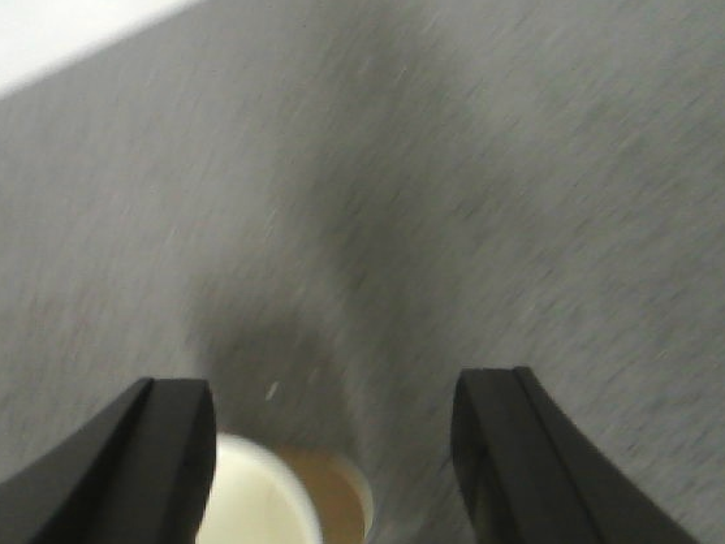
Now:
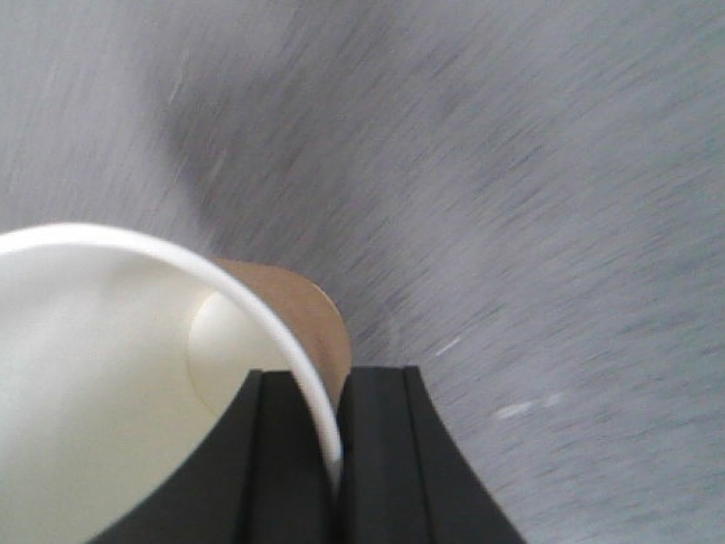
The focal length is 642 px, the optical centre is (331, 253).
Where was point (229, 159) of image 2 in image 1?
[303, 292]
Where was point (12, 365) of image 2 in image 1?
hidden
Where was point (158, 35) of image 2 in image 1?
[248, 200]
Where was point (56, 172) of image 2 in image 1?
[169, 305]
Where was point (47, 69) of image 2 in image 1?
[165, 227]
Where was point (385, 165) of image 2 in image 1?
[425, 294]
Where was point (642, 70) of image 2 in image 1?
[621, 217]
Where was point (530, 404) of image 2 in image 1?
hidden
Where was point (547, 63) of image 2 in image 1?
[546, 213]
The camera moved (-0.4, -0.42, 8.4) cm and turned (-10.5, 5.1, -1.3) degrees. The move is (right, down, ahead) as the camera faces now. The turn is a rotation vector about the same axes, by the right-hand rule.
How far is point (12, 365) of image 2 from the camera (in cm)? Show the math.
In image 1: hidden, so can't triangulate
Estimated depth ≈ 13.2 cm
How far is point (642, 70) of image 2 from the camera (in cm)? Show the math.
In image 1: (621, 217)
Lens distortion: small
Without the rotation = (621, 217) rotated by (10.5, -5.1, 1.3) degrees = (563, 106)
Disparity in x = 563 - 642 = -79 px
Pixels from centre = 563 - 331 = 232 px
Depth = (focal length · move right - pixels from centre · move ahead) / disparity = (642 · (-0.4) - 232 · 8.4) / (-79) = (-256.8 - 1948.8) / (-79) = -2205.6 / (-79) = 27.9 cm
